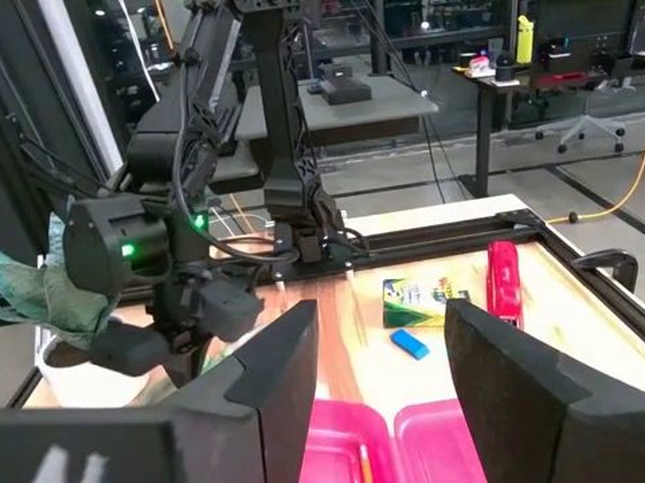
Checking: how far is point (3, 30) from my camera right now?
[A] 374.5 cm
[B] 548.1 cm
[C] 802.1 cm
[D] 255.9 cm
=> D
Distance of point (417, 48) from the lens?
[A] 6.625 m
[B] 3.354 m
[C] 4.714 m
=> B
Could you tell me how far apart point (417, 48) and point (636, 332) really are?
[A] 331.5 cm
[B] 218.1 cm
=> A
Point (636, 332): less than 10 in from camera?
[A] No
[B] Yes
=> A
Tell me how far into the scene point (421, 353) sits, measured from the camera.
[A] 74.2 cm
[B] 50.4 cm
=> B
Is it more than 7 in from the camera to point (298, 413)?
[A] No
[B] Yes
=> A
